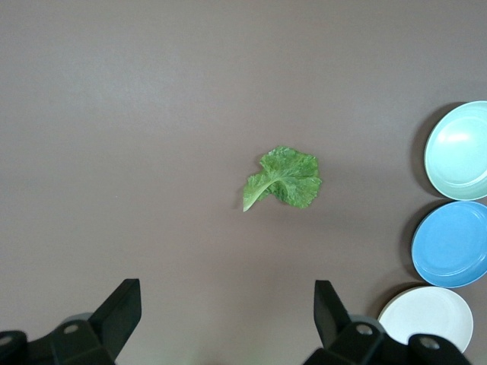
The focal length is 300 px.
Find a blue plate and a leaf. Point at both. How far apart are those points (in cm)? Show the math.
Blue plate: pixel (450, 237), depth ≈ 63.8 cm
Leaf: pixel (288, 176), depth ≈ 58.2 cm
Offset across the image ≈ 38.8 cm
Depth offset = 63.8 − 58.2 = 5.6 cm
Total distance = √(offset across the image² + depth offset²) = √(38.8² + 5.6²) = 39.2 cm
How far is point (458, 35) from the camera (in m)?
0.562
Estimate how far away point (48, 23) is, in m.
0.520
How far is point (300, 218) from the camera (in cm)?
62.0
